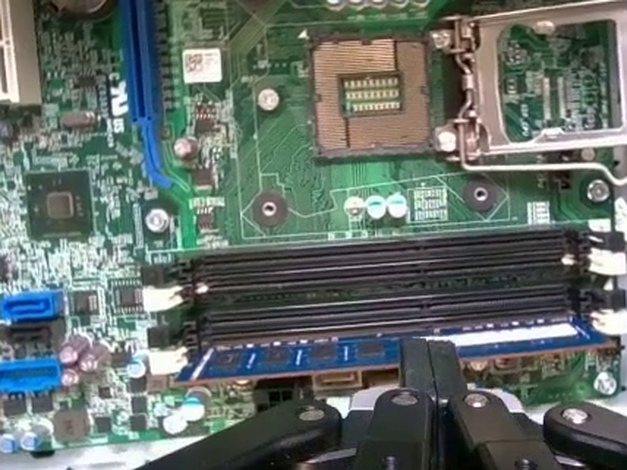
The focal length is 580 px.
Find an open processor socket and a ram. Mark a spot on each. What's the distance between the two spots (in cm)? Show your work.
Open processor socket: pixel (374, 94), depth ≈ 20.2 cm
Ram: pixel (314, 356), depth ≈ 18.7 cm
Gap across the image ≈ 8.9 cm
Depth gap = 20.2 − 18.7 = 1.5 cm
Straight-line distance = √(gap across the image² + depth gap²) = √(8.9² + 1.5²) = 9.0 cm
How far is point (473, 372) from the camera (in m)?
0.206
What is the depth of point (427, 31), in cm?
20.1
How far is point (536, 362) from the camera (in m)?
0.213
